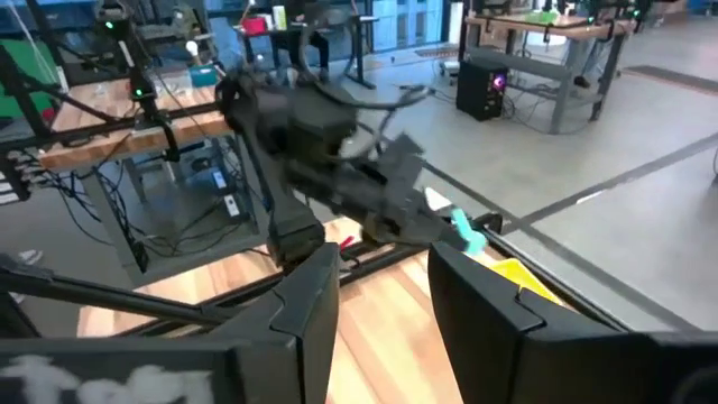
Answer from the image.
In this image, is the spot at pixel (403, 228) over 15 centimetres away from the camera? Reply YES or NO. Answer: YES
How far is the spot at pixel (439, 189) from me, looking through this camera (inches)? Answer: Depth: 100.2 inches.
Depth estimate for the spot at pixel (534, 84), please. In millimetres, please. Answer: It's roughly 3530 millimetres from the lens.
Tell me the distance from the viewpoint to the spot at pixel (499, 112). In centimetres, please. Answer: Maybe 353.9 centimetres.
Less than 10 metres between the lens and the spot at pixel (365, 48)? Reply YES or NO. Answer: YES
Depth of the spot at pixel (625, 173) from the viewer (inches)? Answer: About 101.4 inches.
